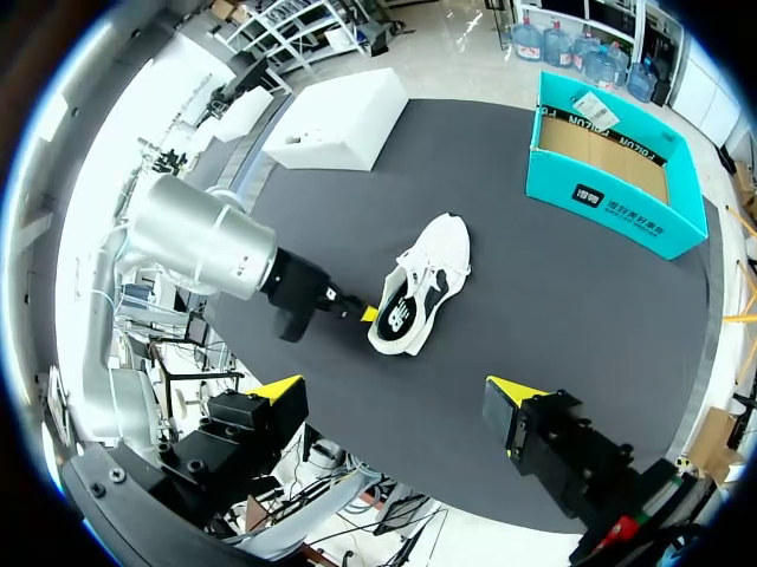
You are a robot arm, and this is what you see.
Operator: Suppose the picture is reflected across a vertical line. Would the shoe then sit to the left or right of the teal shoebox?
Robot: right
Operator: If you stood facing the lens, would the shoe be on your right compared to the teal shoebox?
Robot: yes
